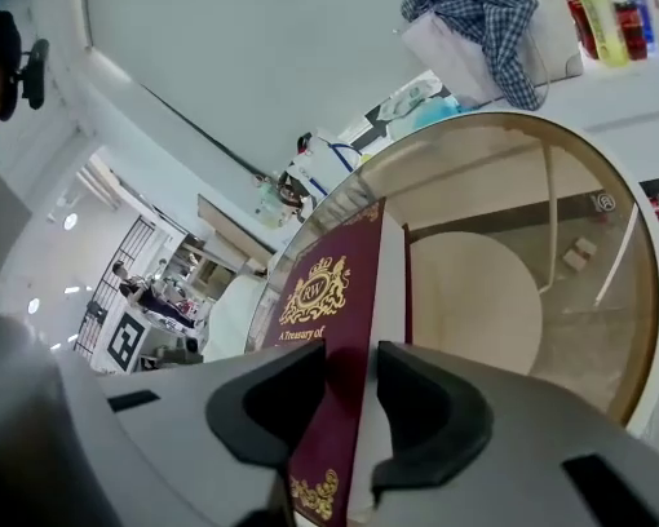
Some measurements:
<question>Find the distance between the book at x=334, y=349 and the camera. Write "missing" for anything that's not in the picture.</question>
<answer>11.1 cm</answer>
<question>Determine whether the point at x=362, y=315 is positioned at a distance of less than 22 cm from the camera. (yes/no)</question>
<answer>yes</answer>
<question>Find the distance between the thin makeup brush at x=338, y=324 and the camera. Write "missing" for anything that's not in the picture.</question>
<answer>missing</answer>
